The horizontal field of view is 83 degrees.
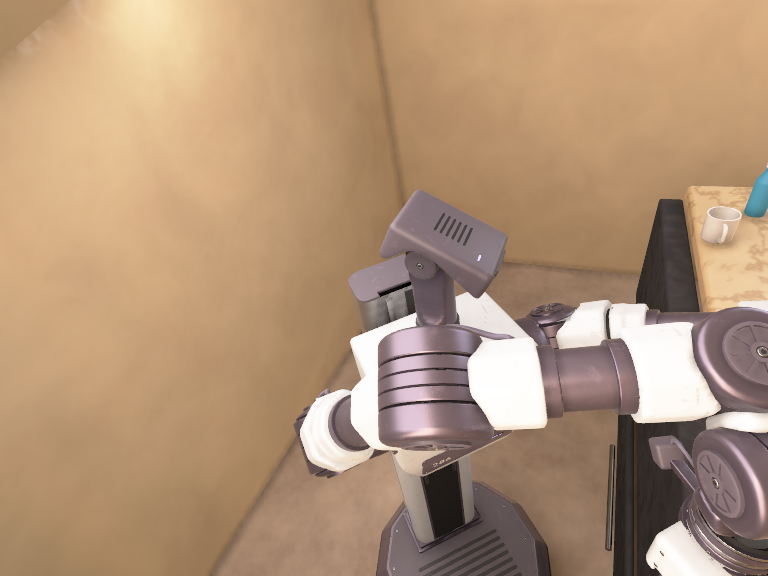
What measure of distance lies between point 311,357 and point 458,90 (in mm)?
1571

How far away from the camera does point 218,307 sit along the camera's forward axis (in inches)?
59.39

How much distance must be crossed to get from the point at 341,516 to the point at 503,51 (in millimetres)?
2207

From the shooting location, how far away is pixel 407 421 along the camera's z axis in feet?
1.084

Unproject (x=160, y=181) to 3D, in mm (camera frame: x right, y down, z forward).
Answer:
(-644, -307, 1245)

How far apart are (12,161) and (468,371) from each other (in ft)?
3.582

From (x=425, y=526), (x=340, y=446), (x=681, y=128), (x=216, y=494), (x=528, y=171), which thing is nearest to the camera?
(x=340, y=446)

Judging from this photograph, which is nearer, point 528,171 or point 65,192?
point 65,192

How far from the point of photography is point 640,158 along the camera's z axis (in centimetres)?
212.8

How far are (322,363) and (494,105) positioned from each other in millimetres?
1600

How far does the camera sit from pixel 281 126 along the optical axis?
1.686 meters

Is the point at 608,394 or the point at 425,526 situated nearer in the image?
the point at 608,394

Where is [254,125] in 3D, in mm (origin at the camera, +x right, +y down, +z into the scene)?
(-466, -585, 1554)

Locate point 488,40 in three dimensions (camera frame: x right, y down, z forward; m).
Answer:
(0.500, -1.184, 2.067)

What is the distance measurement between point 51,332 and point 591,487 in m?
1.832

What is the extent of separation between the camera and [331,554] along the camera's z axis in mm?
1628

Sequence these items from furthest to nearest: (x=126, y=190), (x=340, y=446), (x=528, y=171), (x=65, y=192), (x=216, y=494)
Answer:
(x=528, y=171) → (x=216, y=494) → (x=126, y=190) → (x=65, y=192) → (x=340, y=446)

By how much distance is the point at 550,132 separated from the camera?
221.7cm

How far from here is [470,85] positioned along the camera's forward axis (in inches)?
87.69

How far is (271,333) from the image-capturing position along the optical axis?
179.3cm

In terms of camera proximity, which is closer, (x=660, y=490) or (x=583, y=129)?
(x=660, y=490)

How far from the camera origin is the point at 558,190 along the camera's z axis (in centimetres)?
239.1

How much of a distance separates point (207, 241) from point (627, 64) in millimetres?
1922
